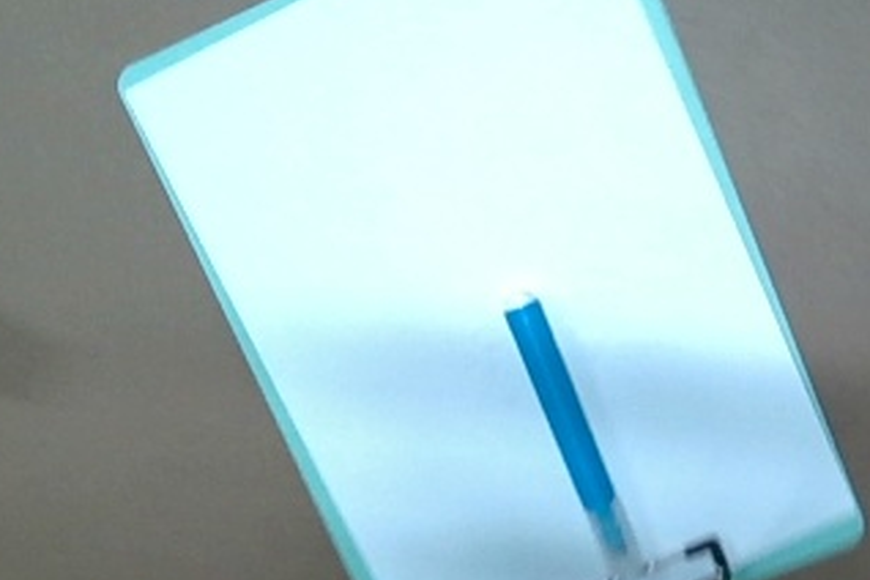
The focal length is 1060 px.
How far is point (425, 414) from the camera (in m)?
0.465
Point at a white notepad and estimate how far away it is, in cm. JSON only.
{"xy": [458, 124], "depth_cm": 44.1}
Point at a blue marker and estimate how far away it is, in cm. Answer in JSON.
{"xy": [532, 335], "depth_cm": 44.7}
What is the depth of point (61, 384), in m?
0.469
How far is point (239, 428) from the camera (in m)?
0.470
